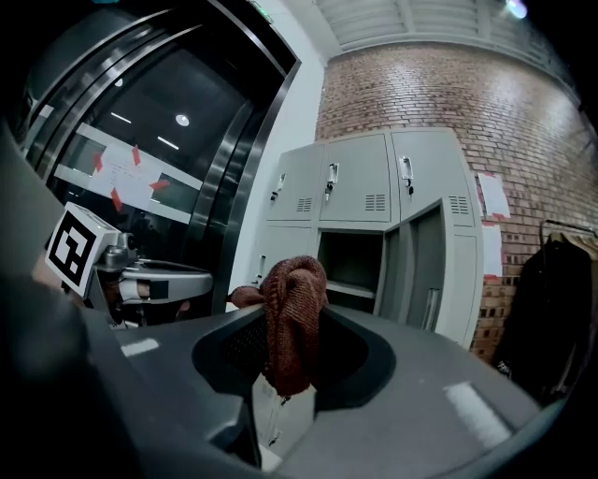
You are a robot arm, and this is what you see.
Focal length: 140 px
With pixel (303, 292) as zero, what's the depth of pixel (289, 192)?
Answer: Around 596 mm
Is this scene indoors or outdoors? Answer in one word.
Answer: Indoors
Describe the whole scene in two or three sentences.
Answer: A gripper holds a reddish-brown knitted cloth in front of a bank of grey metal lockers, one of which is open. Behind the lockers is a brick wall with papers on it, and dark clothing hangs on a rack to the right. On the left are dark glass doors with a paper taped up in red, and a black-and-white square marker is in front of them.
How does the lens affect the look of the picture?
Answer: It is a wide fisheye view that bends straight lines and leaves the corners dark.
Is the reddish-brown knitted cloth at (291, 291) set back farther from the camera than pixel (226, 202)?
Answer: No
What's the z-distance of pixel (333, 213) from the camera?
Answer: Around 526 mm
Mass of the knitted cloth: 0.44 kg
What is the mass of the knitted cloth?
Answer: 0.44 kg
